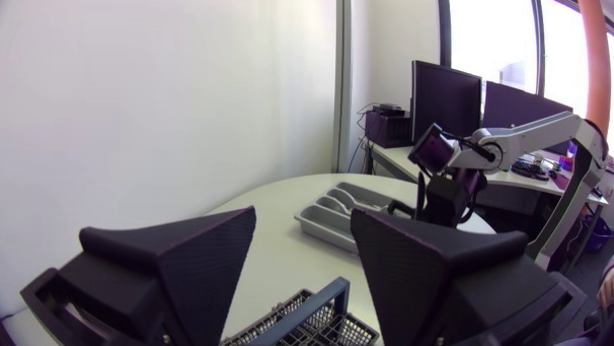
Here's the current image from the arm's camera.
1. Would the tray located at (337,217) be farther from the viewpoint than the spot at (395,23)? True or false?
false
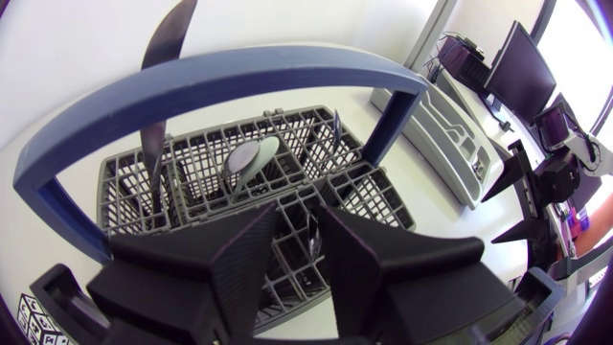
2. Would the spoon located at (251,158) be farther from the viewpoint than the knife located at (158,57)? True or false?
true
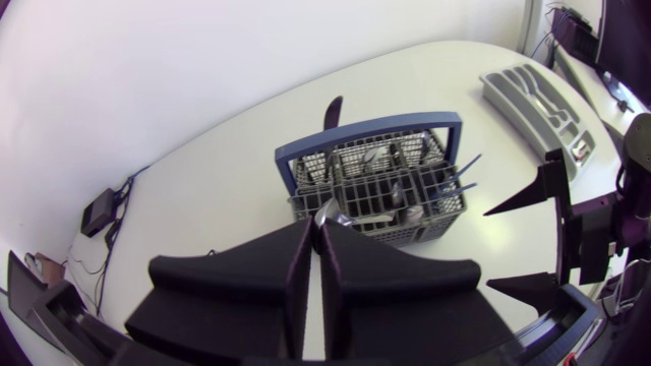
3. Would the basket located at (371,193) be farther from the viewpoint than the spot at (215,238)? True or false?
false
